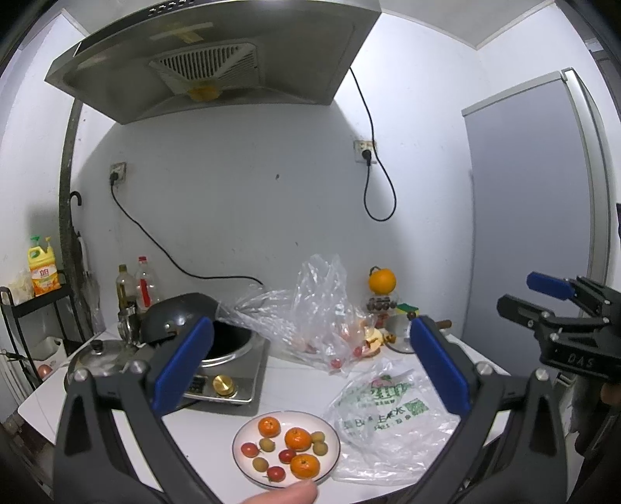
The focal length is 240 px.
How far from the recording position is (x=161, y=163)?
2.409 ft

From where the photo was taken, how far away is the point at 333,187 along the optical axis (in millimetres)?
834

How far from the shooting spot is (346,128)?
0.816 metres

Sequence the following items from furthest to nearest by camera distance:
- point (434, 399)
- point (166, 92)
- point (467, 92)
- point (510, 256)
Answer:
point (467, 92) > point (166, 92) > point (510, 256) > point (434, 399)

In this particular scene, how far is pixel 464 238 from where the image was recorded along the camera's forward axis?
936 mm

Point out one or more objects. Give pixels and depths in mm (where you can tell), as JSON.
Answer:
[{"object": "clear crumpled bag", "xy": [318, 310]}, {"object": "table", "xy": [295, 384], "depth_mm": 506}]

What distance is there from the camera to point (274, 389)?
19.04 inches

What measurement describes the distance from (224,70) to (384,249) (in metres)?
0.844

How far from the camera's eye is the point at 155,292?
72.9 cm

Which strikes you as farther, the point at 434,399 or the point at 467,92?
the point at 467,92

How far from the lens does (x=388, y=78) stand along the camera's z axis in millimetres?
808

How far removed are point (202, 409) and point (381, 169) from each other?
3.105 ft

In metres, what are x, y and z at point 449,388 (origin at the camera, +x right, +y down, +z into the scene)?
(0.054, 0.053, 0.068)

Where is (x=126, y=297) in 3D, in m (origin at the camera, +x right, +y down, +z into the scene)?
(-0.686, 0.177, 0.690)

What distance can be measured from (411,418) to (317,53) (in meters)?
0.889

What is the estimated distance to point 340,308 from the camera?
609 millimetres

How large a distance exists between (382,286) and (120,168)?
111.1cm

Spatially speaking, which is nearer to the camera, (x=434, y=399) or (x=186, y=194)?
(x=434, y=399)
